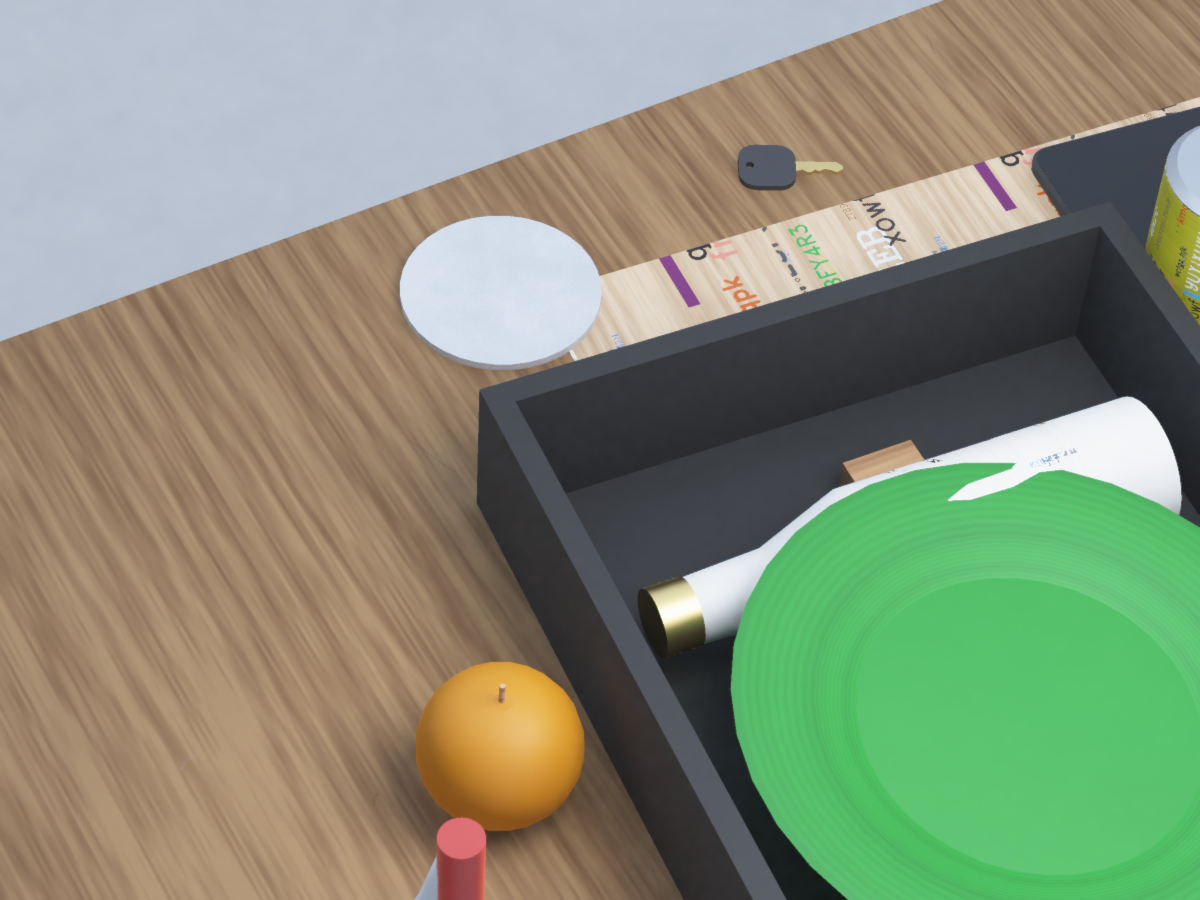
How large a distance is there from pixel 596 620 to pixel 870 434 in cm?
20.9

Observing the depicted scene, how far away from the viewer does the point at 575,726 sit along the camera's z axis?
1.324 metres

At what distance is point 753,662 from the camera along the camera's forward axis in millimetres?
1323

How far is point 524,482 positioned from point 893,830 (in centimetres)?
21.2

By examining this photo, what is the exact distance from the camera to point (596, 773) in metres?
1.367

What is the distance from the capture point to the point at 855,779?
130.3cm

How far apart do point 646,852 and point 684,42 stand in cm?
150.7

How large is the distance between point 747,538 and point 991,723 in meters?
0.162

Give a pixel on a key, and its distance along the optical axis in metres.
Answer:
[776,167], 1.588 metres

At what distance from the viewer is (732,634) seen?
1.379m

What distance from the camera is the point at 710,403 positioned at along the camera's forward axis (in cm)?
145.0

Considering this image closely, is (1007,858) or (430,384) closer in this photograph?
(1007,858)

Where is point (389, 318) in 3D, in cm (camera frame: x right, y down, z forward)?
(-9.5, -5.9, 152.1)

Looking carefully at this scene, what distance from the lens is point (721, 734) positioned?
4.518 feet

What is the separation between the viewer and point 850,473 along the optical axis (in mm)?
1446

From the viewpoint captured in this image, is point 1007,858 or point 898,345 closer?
point 1007,858

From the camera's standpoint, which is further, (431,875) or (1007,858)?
(1007,858)

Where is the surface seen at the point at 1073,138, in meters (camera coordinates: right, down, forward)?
(0.227, -0.149, 1.613)
